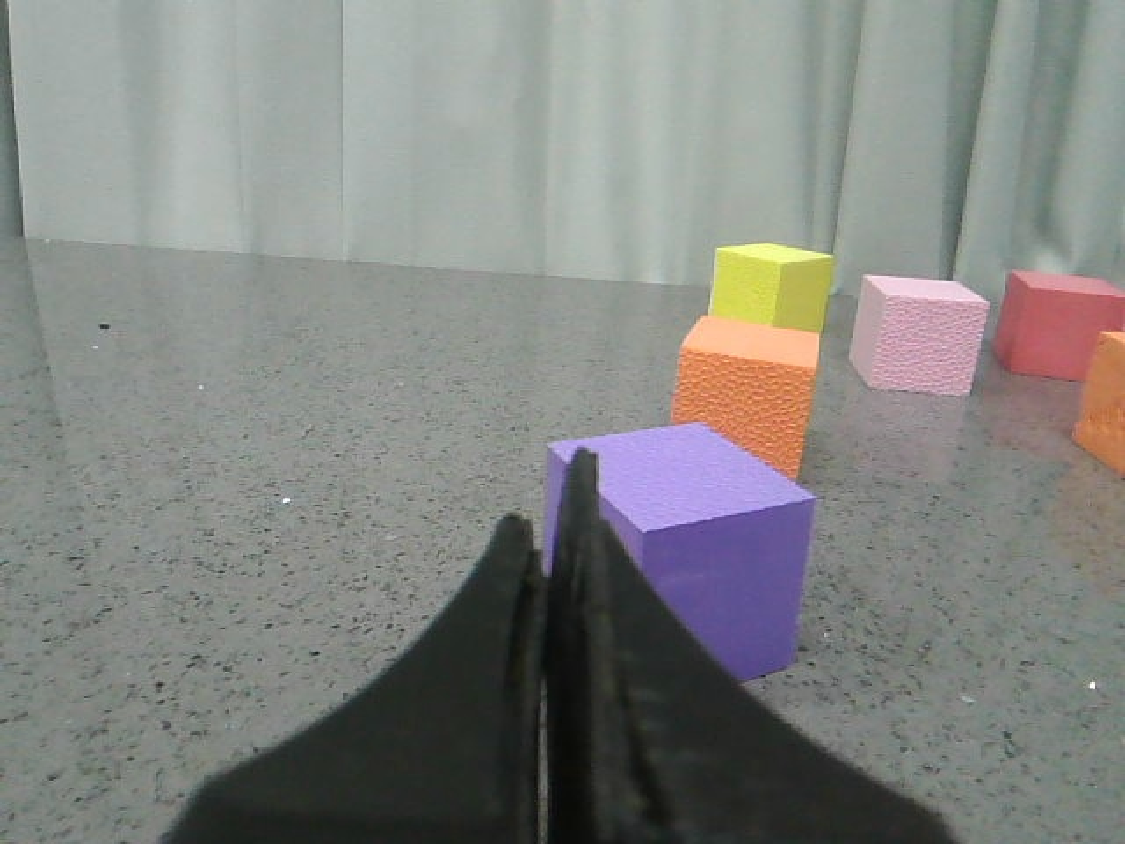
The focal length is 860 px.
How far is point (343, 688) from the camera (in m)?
0.25
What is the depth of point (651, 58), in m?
0.72
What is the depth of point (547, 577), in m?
0.12
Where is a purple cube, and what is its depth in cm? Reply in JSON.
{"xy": [712, 523], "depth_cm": 23.5}
